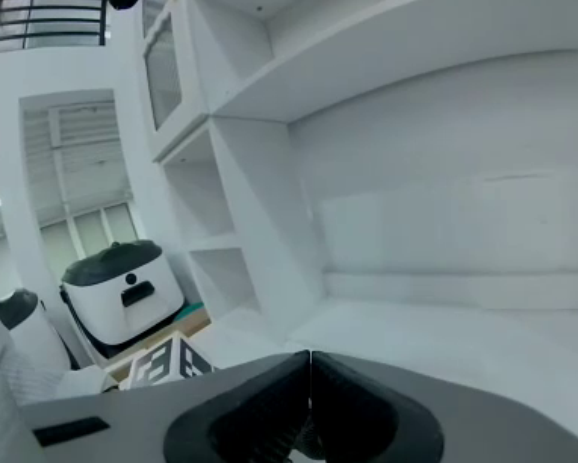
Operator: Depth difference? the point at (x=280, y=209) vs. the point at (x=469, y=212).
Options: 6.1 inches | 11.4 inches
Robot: 6.1 inches
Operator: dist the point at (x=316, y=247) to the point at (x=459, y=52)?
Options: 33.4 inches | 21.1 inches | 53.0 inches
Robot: 21.1 inches
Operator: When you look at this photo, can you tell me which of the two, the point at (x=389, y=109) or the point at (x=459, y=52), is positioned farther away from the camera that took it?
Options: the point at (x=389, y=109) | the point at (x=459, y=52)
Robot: the point at (x=389, y=109)
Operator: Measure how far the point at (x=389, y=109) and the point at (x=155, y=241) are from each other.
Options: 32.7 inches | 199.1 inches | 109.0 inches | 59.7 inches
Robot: 59.7 inches
